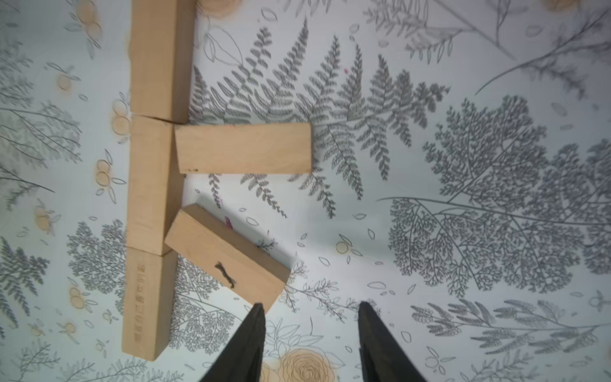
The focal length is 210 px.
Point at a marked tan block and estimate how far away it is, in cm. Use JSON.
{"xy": [200, 237], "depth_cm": 12.7}
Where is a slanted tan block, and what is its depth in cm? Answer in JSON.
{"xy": [149, 269], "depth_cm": 13.4}
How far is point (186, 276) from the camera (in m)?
0.149
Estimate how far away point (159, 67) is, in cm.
11.2
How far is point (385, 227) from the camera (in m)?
0.129
